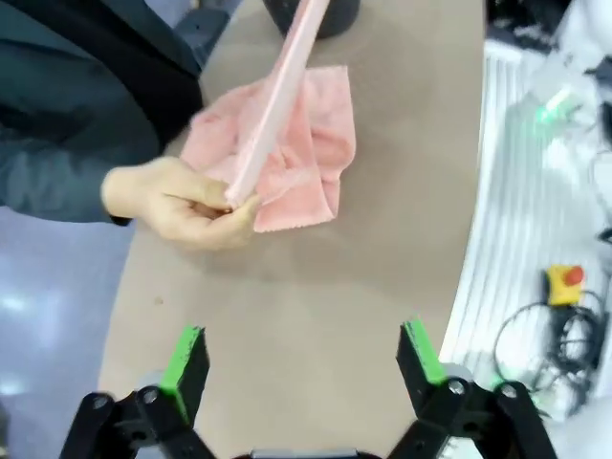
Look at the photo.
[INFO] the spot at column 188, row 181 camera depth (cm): 28.5
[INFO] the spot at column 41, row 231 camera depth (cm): 180.1
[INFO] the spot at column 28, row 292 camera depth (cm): 173.0
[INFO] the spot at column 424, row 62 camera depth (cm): 61.8
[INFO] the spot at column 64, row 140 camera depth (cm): 47.2
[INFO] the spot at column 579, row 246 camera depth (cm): 62.9
